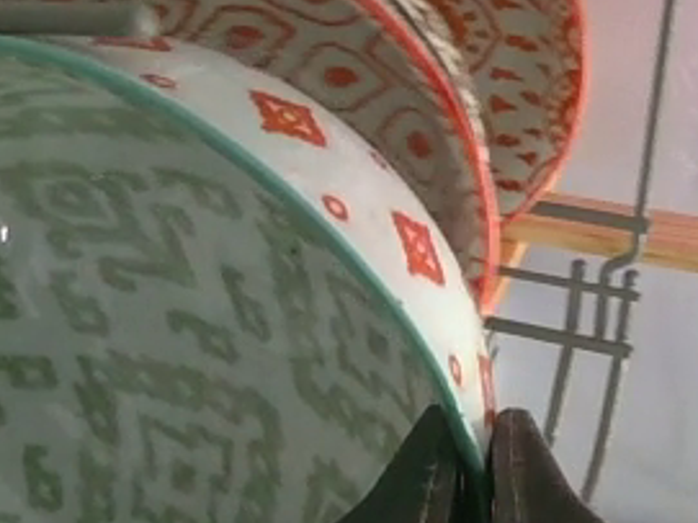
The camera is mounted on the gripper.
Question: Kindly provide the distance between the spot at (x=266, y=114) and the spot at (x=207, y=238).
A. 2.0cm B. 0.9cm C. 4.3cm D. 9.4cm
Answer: C. 4.3cm

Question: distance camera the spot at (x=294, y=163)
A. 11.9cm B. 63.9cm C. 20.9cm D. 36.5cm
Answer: A. 11.9cm

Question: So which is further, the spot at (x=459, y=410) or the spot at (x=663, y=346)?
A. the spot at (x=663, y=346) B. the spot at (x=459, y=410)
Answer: A. the spot at (x=663, y=346)

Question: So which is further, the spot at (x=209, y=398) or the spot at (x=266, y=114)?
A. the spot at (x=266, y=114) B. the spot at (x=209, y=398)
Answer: B. the spot at (x=209, y=398)

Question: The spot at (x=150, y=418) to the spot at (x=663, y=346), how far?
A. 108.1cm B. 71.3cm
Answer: B. 71.3cm

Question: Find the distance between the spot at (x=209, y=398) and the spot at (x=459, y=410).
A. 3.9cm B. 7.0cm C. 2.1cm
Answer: B. 7.0cm

